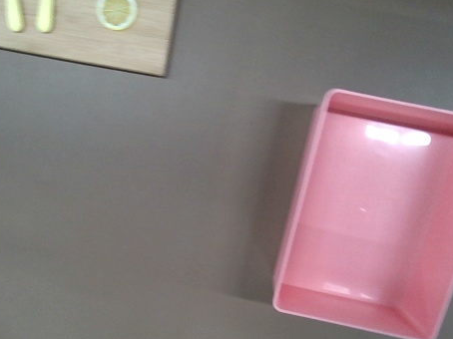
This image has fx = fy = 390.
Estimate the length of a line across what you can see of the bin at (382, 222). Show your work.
Actual size ≈ 32.6 cm
Edges: (360, 328), (417, 105)
Apparent size = √((417 - 360)² + (328 - 105)²) = 230 px
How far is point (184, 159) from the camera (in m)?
0.639
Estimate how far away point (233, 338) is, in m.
0.695
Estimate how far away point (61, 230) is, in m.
0.685
